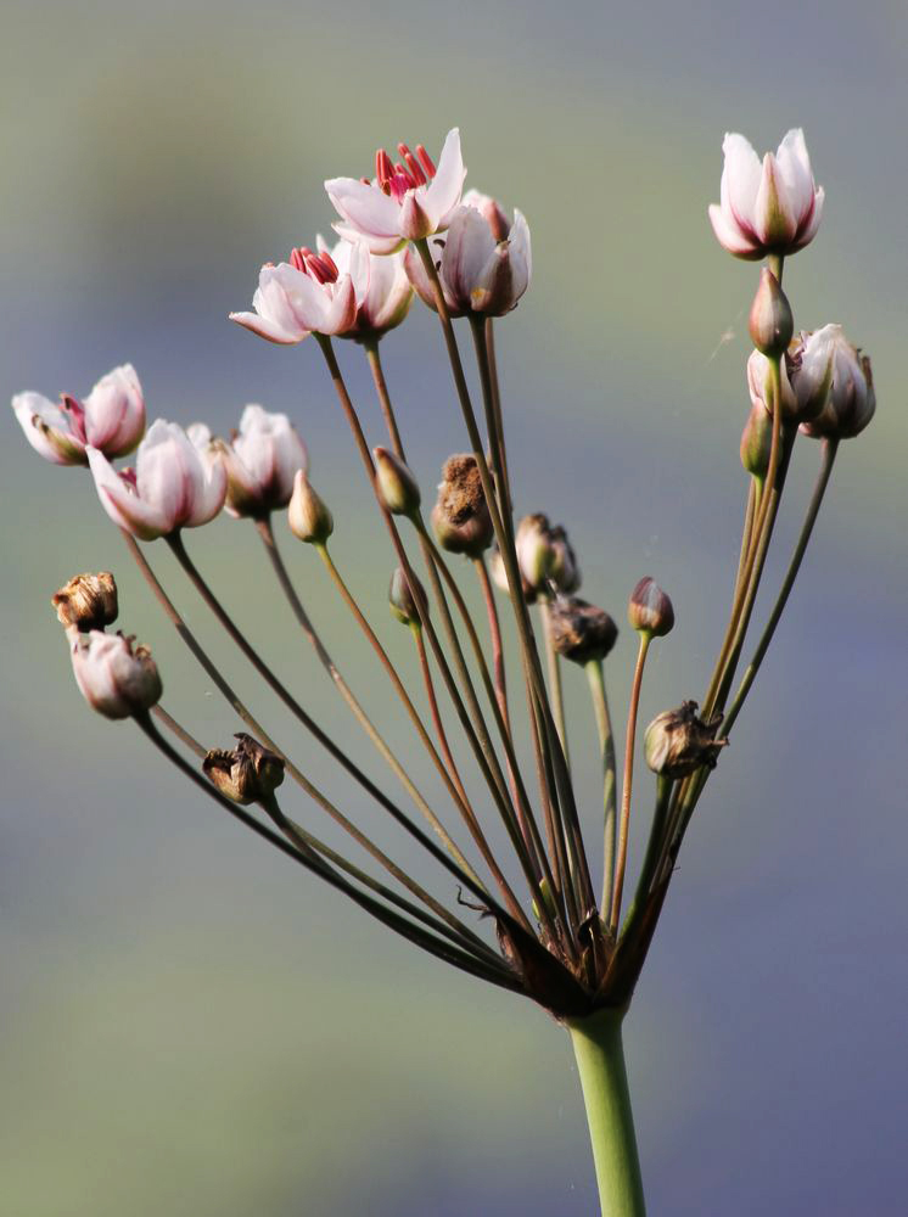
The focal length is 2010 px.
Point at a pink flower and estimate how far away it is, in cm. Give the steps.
Location: (401, 197)
Edge pixels: (335, 228), (463, 166)
Span in the image = sqrt((463 - 335)**2 + (228 - 166)**2) = 142 px
Real span ~ 1.6 cm
Distance from the camera = focal length * real span / span in the image = 2010 * 1.6 / 142 = 22.6 cm
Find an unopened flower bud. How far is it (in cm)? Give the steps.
Location: (845, 392)
Edge pixels: (840, 326), (840, 438)
Span in the image = 438 - 326 = 112 px
Real span ~ 1.3 cm
Distance from the camera = focal length * real span / span in the image = 2010 * 1.3 / 112 = 23.3 cm
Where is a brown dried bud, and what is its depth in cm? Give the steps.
Location: (461, 509)
Edge pixels: (458, 456), (469, 556)
Span in the image = sqrt((469 - 458)**2 + (556 - 456)**2) = 101 px
Real span ~ 1.2 cm
Distance from the camera = focal length * real span / span in the image = 2010 * 1.2 / 101 = 23.9 cm
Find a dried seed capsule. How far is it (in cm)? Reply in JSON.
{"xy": [682, 741], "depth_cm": 21.5}
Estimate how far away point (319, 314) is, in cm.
23.2
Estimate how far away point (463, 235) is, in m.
0.225
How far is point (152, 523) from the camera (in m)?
0.229
